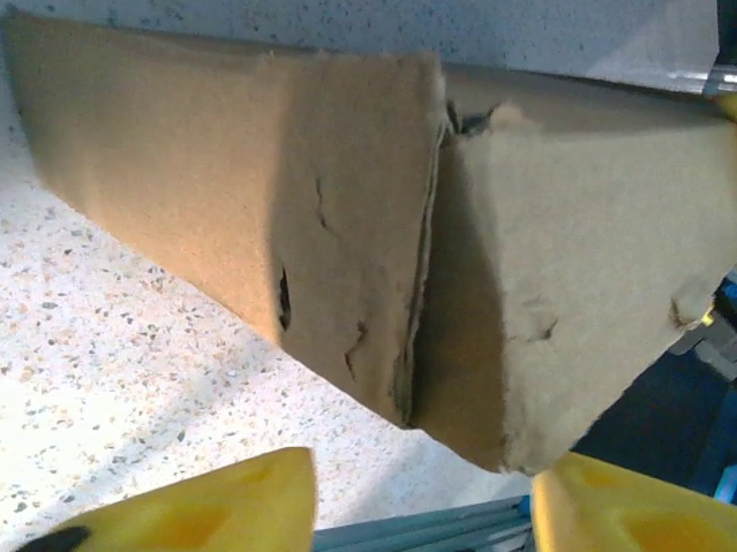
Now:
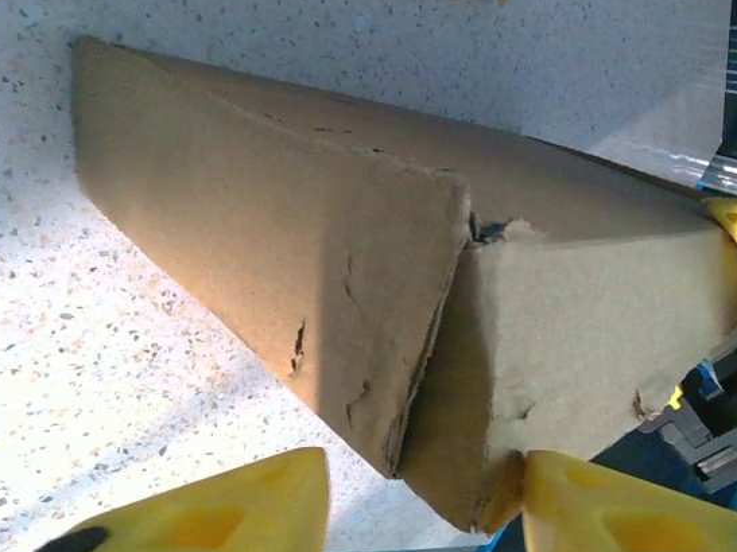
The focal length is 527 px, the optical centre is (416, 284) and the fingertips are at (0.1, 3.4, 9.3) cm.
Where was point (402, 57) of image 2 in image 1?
out of view
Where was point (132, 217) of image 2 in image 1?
[91, 195]
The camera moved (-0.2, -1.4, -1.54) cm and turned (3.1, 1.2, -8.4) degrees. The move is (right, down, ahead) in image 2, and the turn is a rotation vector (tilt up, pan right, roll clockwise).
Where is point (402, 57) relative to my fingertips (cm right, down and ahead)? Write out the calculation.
Same point in image 1: out of view, so can't triangulate
Estimated depth ~ 26.6 cm
Right of the camera = (x - centre x) * depth / focal length = (402 - 416) * 26.6 / 527 = -0.7 cm
Down from the camera = (y - centre y) * depth / focal length = (57 - 284) * 26.6 / 527 = -11.5 cm
Offset = (right, down, depth) - fingertips = (-0.7, -11.5, 26.6) - (0.1, 3.4, 9.3) = (-0.8, -14.9, 17.3) cm
Is that point where the fingertips would close? no
